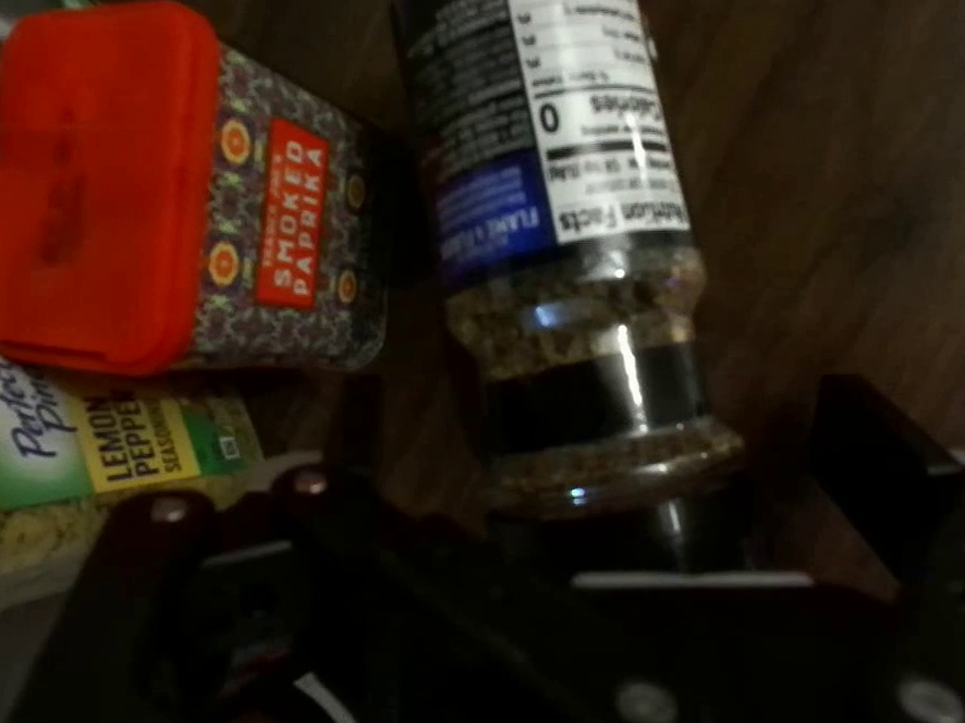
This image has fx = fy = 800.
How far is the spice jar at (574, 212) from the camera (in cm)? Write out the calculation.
True size ≈ 4.5 cm
Endpoints: (439, 241), (681, 190)
Size in pixels = √((681 − 439)² + (241 − 190)²) = 247 px
Depth = focal length × true size / size in pixels = 800 × 4.5 / 247 = 14.6 cm
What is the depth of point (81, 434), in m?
0.16
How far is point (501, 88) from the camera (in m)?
0.14
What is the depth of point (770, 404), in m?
0.17
